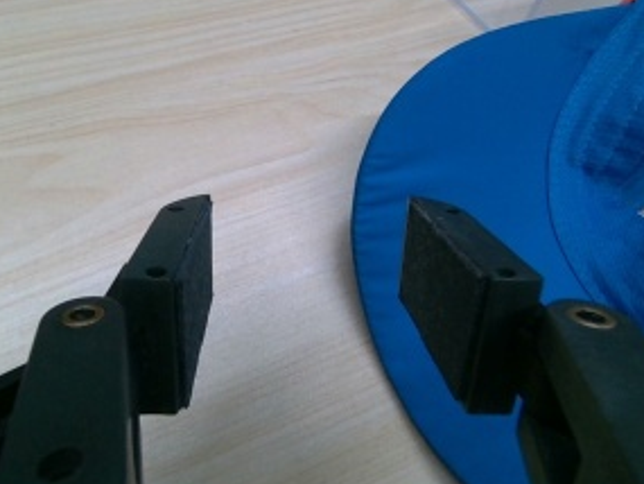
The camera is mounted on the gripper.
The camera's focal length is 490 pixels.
<question>How far is the surface at (638, 32) to the surface at (419, 245) in millimetres?</question>
<answer>They're about 126 millimeters apart.</answer>
<question>What is the depth value of the surface at (272, 383) in millimetres?</question>
<answer>Estimated at 132 millimeters.</answer>
<question>What distance separates the surface at (638, 32) from the camera in millimetres?</question>
<answer>168 millimeters from the camera.</answer>
